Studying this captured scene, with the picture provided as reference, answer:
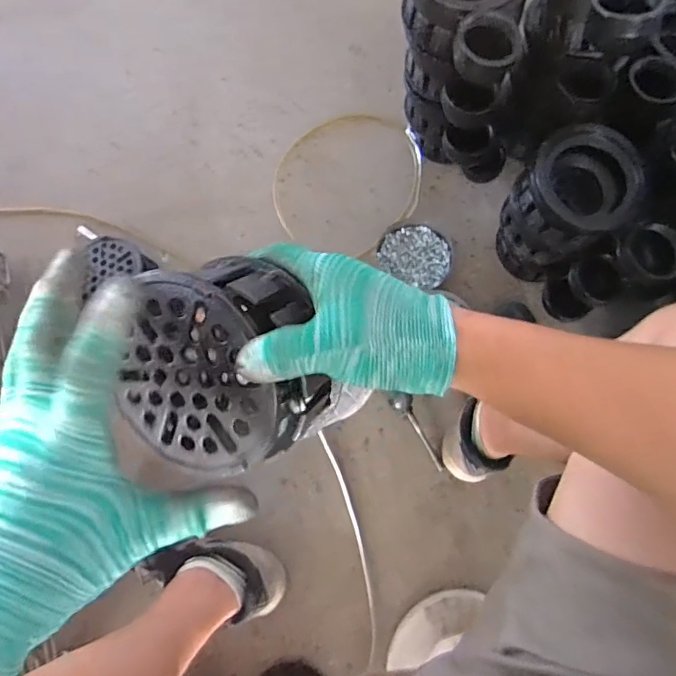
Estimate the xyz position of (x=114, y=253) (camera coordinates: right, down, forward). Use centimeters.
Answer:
(-37.9, -14.9, 87.5)

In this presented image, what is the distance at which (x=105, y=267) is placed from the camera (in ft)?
2.85

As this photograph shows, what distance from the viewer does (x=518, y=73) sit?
2.258 ft

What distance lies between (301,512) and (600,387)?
641 mm

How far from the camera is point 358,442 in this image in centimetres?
82.2

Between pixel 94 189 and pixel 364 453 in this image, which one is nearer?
pixel 364 453

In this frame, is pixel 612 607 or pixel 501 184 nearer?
pixel 612 607

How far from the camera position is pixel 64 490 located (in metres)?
0.26

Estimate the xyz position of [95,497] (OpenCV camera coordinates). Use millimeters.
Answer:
(-117, 76, 262)

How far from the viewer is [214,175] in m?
0.92

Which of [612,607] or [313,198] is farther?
[313,198]

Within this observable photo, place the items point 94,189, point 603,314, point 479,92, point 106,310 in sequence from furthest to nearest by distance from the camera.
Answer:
point 94,189 → point 603,314 → point 479,92 → point 106,310

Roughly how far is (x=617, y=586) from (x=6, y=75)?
52.19 inches

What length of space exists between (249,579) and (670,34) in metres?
1.03

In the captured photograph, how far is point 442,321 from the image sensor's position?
27.8 cm

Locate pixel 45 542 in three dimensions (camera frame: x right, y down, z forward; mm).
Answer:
(-133, 92, 252)

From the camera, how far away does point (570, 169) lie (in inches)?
24.78

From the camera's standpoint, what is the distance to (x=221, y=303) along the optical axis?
293mm

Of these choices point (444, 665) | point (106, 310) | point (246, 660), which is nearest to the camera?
point (106, 310)

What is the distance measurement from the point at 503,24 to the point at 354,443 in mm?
633

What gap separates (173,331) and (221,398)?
2.01 inches

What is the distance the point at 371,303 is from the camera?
0.28 meters

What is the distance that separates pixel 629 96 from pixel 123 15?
3.320 ft
